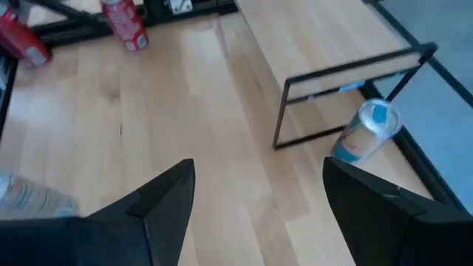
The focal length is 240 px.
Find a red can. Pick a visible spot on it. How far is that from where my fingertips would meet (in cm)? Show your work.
Where the fingertips would meet: pixel (259, 173), depth ≈ 10.9 cm
Red can: pixel (127, 28), depth ≈ 50.6 cm
Ahead = object depth − fingertip depth = 50.6 − 10.9 = 39.7 cm
Right of the fingertips ≈ -24.0 cm
Down from the fingertips ≈ -23.9 cm
Straight-line distance = √(ahead² + right² + down²) = √(39.7² + (-24.0)² + (-23.9)²) = 52.2 cm
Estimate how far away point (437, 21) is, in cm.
171.7
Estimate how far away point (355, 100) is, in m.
0.48
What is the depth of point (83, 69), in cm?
54.7
